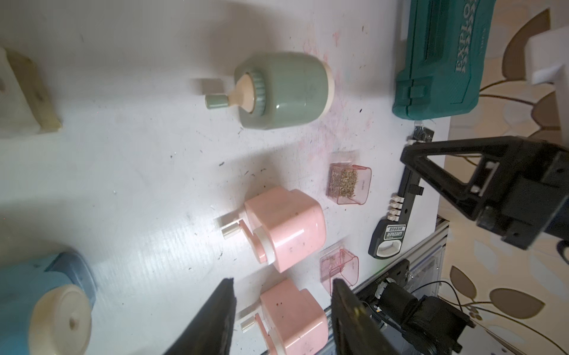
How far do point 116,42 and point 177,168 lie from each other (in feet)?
0.341

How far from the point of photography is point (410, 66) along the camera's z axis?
0.301 m

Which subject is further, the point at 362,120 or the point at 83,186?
the point at 362,120

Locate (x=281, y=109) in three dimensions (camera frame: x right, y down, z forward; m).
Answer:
(-0.001, -0.049, 0.154)

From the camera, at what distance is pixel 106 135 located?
165 mm

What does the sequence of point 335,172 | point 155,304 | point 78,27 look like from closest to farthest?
point 78,27, point 155,304, point 335,172

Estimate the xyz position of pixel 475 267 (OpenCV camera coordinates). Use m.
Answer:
(0.536, 0.237, 0.552)

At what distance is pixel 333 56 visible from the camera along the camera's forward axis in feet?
0.854

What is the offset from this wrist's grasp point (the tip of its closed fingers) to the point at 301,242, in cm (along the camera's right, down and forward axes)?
(1.7, 0.9, 10.0)

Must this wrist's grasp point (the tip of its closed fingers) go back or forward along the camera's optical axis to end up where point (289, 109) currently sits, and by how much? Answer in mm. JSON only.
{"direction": "forward", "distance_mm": 61}

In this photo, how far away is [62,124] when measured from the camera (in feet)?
0.495

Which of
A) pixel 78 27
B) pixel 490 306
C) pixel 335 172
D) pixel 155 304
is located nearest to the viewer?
pixel 78 27

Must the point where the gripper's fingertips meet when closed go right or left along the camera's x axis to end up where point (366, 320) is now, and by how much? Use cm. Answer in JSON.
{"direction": "right", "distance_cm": 2.9}

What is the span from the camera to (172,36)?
0.568 ft

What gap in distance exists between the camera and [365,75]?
295mm

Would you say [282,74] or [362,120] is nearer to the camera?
[282,74]

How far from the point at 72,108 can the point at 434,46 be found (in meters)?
0.436

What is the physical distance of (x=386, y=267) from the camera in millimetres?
450

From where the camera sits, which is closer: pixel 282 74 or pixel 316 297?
pixel 282 74

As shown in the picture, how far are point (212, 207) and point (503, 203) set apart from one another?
27.0 cm

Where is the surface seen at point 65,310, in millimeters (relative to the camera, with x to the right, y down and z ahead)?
(-140, 81, 127)

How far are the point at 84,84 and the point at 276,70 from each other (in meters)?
0.149

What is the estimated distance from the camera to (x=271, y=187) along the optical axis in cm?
25.6

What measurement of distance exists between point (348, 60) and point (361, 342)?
0.977 ft

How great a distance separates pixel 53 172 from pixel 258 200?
0.557ft

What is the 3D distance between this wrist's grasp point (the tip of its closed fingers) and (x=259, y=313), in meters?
0.235

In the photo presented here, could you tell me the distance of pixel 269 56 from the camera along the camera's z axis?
0.146 metres
